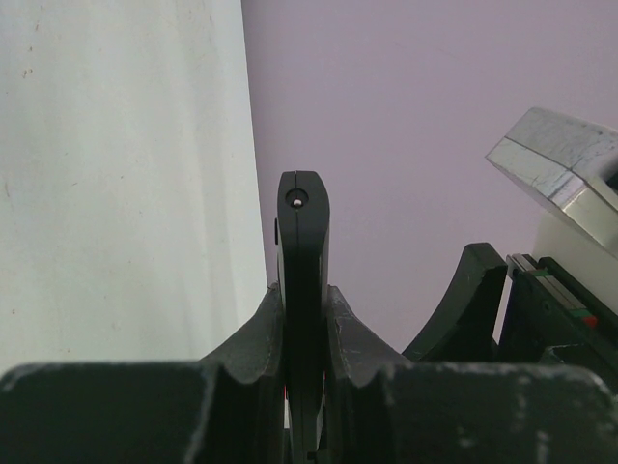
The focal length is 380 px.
Input: What's the distance to the surface at <422, 73> from the camera position, in cm? No need to be exact. Reply in plain English.
Output: Relative to the camera, the surface at <422, 73> sits at a depth of 70 cm.
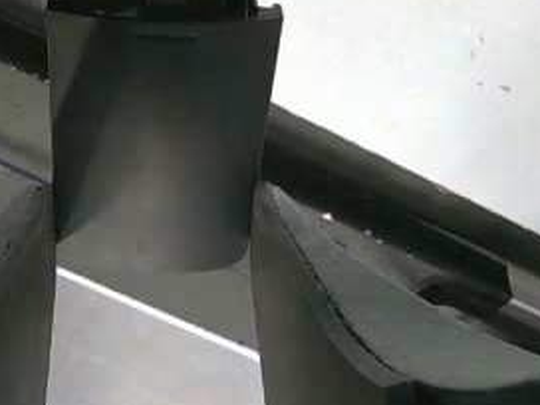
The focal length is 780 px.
Input: What's the distance to the surface at <40, 352> from the camera position, in cm? No need to be exact. Reply in plain English.
Output: Relative to the camera, the surface at <40, 352> sits at a depth of 11 cm.
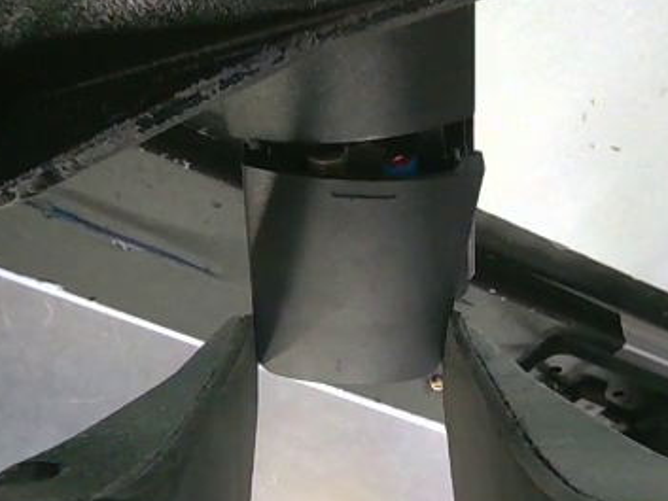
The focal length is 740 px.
Input: What's the distance to the surface at <146, 80> from the camera position, in cm? No need to be exact. Reply in plain English.
Output: Relative to the camera, the surface at <146, 80> sits at a depth of 9 cm.
